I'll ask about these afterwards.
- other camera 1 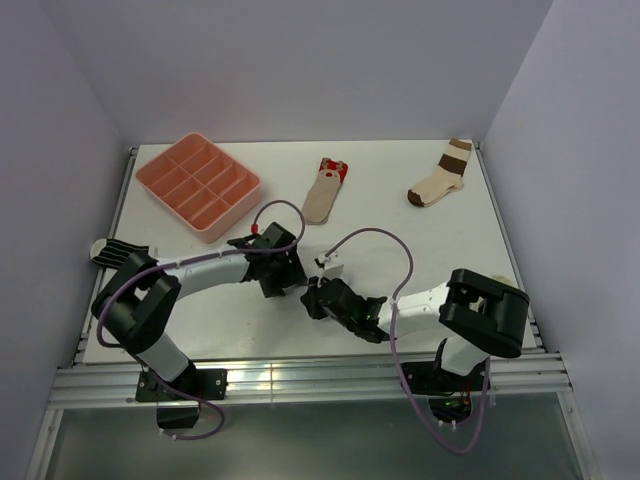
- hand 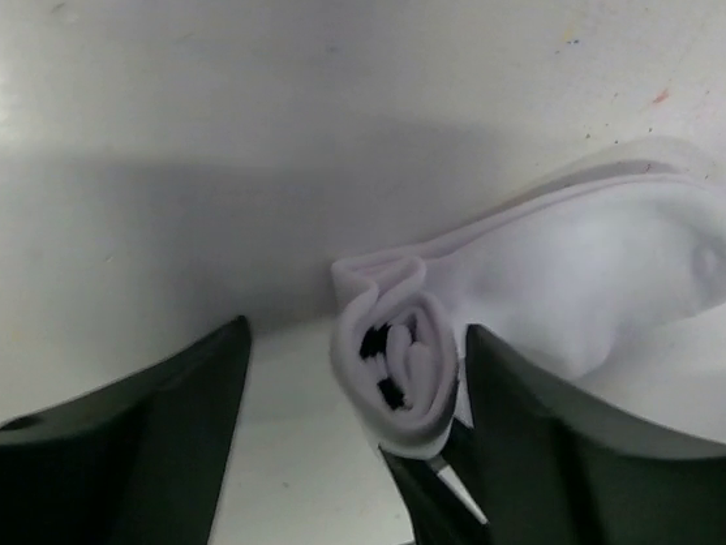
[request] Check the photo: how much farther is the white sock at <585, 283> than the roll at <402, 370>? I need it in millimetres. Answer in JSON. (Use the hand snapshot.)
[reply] {"estimate_mm": 48}
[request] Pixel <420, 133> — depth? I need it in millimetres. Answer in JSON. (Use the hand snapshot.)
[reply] {"estimate_mm": 136}
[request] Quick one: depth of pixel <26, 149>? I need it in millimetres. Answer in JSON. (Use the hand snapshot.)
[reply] {"estimate_mm": 106}
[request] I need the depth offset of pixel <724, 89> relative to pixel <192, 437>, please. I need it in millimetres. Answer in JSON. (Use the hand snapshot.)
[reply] {"estimate_mm": 61}
